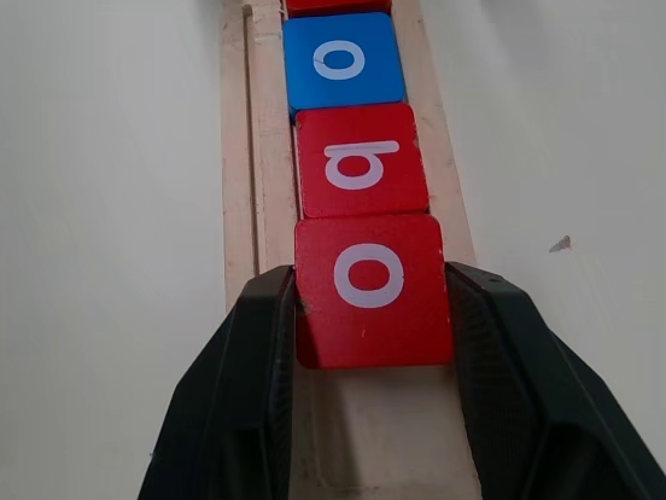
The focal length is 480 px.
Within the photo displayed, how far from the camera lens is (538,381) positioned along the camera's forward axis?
0.063m

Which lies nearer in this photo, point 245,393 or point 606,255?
point 245,393

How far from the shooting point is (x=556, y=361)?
2.59 inches

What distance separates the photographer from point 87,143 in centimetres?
12.1

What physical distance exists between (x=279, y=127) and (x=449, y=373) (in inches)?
2.69

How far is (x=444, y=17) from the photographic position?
0.431ft

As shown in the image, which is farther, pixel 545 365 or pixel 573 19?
pixel 573 19

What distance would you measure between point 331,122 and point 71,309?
2.92 inches

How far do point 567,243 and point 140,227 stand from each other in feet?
0.337

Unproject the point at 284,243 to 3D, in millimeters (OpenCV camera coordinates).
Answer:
(-11, -2, 107)

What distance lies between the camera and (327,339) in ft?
0.292

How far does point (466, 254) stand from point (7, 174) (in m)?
0.116

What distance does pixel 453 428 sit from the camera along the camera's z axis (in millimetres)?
97

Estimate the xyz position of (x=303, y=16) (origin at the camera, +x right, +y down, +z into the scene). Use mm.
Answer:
(-8, -61, 121)

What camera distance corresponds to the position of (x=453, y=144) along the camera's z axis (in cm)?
12.0

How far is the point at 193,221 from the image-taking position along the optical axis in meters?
0.114

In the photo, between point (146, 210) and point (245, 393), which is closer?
point (245, 393)

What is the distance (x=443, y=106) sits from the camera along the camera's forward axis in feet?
0.390

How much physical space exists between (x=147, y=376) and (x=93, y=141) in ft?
0.204

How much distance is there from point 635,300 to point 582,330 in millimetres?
15

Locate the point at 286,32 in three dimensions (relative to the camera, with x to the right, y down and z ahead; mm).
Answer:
(-12, -55, 118)
